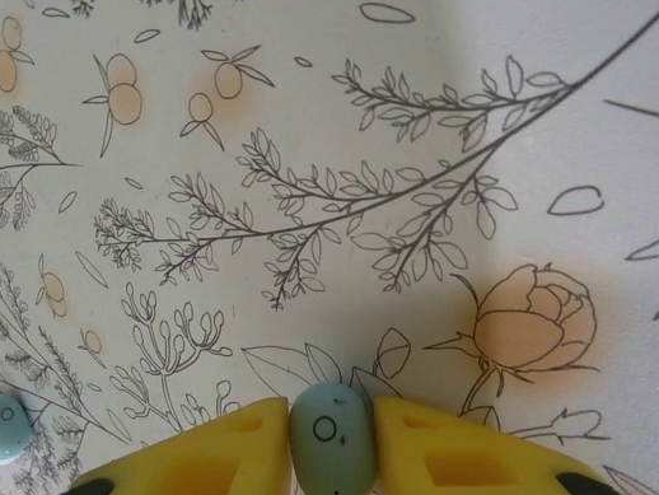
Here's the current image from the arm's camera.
Calculate the distance from the loose earbud seen at (3, 426) to the held earbud seen at (332, 437). [cm] Somewhere around 13.6 cm.
What is the true 3D distance from the spot at (325, 288) to the spot at (141, 176)? [cm] Straight line: 5.1 cm.
Where along the depth axis is the spot at (538, 299), counting from the camera? [cm] The spot at (538, 299) sits about 7.4 cm away.
Depth of the loose earbud seen at (3, 426) from the viewer? [cm] Somewhere near 16.5 cm.
what depth is the held earbud seen at (332, 437) at
[cm] Depth: 8.9 cm.
What's the range from the camera to the spot at (141, 176)? [cm] The camera is 11.1 cm from the spot at (141, 176).
Which is the closer of the two, the spot at (470, 293) or the spot at (38, 443)? The spot at (470, 293) sits closer.
